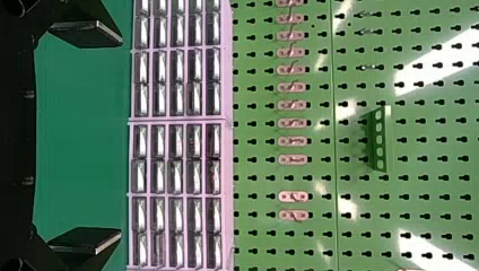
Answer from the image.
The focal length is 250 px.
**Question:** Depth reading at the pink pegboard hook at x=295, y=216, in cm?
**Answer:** 65.8 centimeters

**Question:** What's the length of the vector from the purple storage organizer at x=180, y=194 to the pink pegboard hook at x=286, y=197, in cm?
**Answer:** 29.0 centimeters

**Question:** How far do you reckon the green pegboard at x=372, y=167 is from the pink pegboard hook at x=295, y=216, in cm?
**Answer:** 24.0 centimeters

